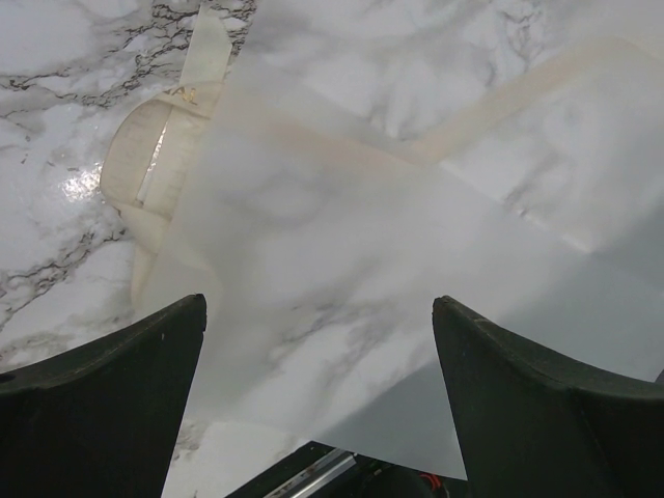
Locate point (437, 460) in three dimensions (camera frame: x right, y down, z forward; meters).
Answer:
(0.100, 0.200, 0.391)

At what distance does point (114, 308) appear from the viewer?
27.7 centimetres

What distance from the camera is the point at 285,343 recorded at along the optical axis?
323 mm

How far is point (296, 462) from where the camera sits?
13.76 inches

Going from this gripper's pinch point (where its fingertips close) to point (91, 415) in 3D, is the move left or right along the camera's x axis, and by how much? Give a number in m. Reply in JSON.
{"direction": "left", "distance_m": 0.043}

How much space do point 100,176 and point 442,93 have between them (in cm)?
25.8

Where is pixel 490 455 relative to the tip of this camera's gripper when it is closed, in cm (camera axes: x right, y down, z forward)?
(4.4, 3.0, -5.3)

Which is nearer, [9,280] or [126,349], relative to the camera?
[126,349]

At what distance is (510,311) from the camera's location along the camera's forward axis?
392 mm

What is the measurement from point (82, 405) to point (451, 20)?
0.349 meters

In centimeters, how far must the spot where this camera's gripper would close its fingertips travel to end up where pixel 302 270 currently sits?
16.7

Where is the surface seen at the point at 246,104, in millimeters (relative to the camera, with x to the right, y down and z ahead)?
(-61, -103, 279)

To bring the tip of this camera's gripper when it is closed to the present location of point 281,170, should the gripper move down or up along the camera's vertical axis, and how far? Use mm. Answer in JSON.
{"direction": "up", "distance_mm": 79}

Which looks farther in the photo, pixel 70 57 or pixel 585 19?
pixel 585 19

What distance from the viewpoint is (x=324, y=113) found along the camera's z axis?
0.976 ft

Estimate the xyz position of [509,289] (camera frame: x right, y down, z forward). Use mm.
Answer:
(167, 34, 386)

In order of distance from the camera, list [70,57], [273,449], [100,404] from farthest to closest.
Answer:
[273,449]
[70,57]
[100,404]

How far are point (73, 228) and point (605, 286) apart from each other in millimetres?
489

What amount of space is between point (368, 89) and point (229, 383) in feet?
0.815

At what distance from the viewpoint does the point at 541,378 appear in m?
0.075

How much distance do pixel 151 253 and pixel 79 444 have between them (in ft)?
0.712

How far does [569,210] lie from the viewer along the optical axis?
15.44 inches

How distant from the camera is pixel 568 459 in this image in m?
0.065

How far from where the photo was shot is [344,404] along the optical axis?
352 mm

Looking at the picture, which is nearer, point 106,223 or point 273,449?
point 106,223

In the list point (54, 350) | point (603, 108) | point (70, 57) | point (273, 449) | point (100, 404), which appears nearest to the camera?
point (100, 404)

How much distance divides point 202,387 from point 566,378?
0.285 meters
